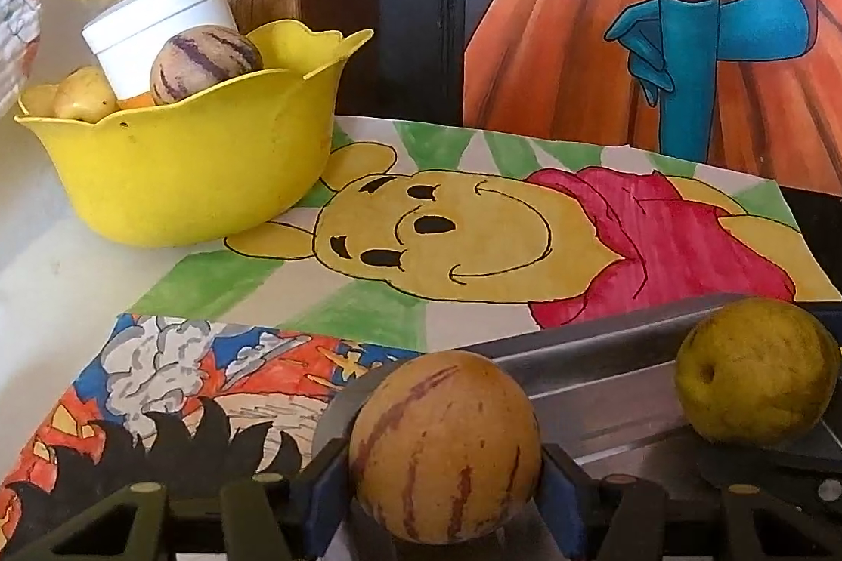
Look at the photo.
> Exceeds 1.2 inches in width: the striped fruit at 445,441?
[A] Yes
[B] No
A
> What's the range from the camera to the metal tray?
[A] 21.0 inches
[B] 13.0 inches
[C] 5.0 inches
[D] 8.1 inches
D
> Need depth of the striped fruit at 445,441 from the camera.
[A] 4.8 inches
[B] 2.5 inches
A
